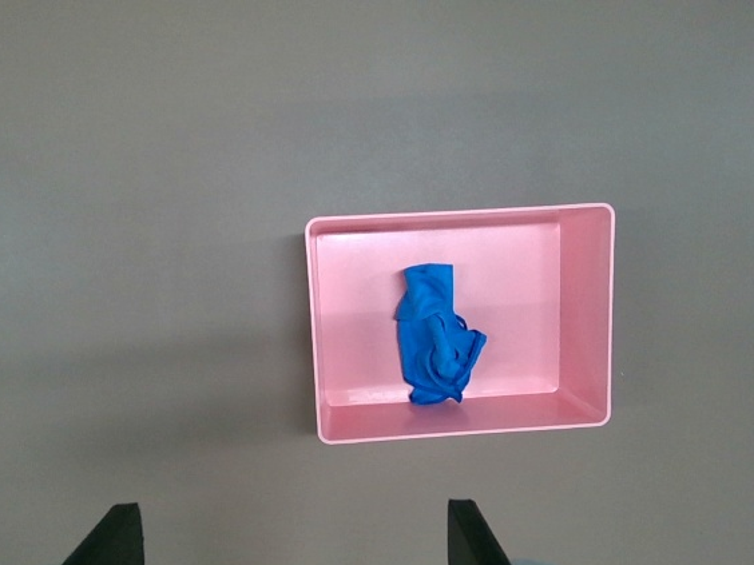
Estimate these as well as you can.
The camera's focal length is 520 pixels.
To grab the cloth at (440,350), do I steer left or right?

Right.

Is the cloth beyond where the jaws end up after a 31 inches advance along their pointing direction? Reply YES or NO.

NO.

